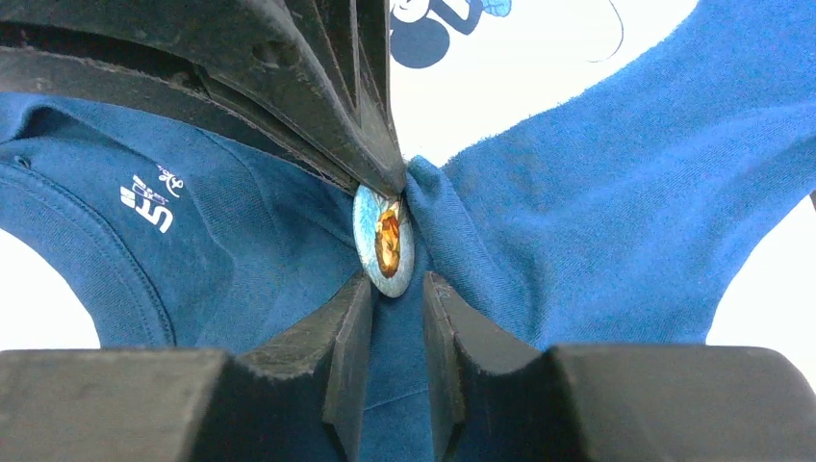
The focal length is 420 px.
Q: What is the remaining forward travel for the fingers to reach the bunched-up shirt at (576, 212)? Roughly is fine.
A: 2 centimetres
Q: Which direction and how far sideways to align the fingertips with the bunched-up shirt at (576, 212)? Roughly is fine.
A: right: 7 centimetres
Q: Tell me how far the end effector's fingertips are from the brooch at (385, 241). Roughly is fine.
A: 2 centimetres
